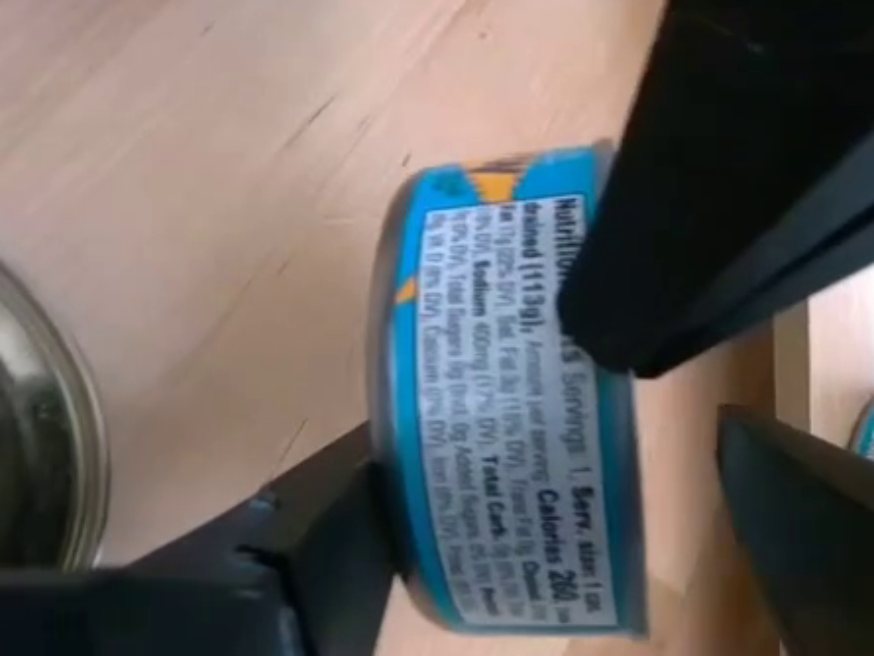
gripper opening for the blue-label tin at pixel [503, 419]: 3.3 centimetres
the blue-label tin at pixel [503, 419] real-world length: 6.7 centimetres
